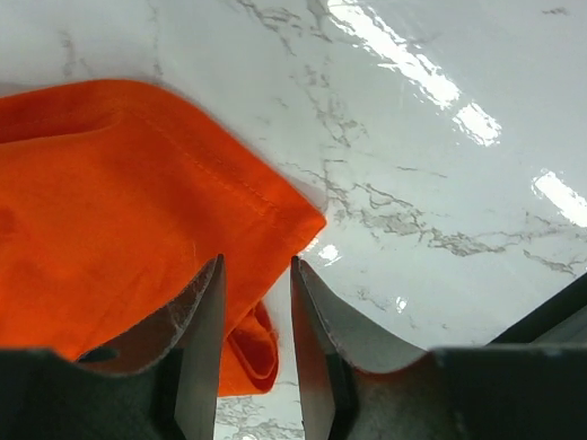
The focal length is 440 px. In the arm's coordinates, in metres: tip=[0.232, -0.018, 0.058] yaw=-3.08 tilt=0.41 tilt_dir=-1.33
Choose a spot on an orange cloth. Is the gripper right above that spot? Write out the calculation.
Orange cloth: at (77, 201)
Where the gripper would land: (264, 209)
Offset right in the image ~ -0.078 m
Offset up in the image ~ 0.006 m
Image right, in the arm's axes = (cos(yaw), sin(yaw)) = (cos(-3.08), sin(-3.08)) = (-0.998, -0.062)
Image up, in the arm's axes = (-sin(yaw), cos(yaw)) = (0.062, -0.998)
Move = offset right * image right + offset up * image up = -0.078 * (-0.998, -0.062) + 0.006 * (0.062, -0.998) = (0.078, -0.001) m
Target = tip + move = (0.232, -0.018) + (0.078, -0.001) = (0.310, -0.019) m
Length of the move = sqrt(0.078**2 + (-0.001)**2) = 0.078 m
Lined up (within 0.02 m)? 0.078 >= 0.02, so no
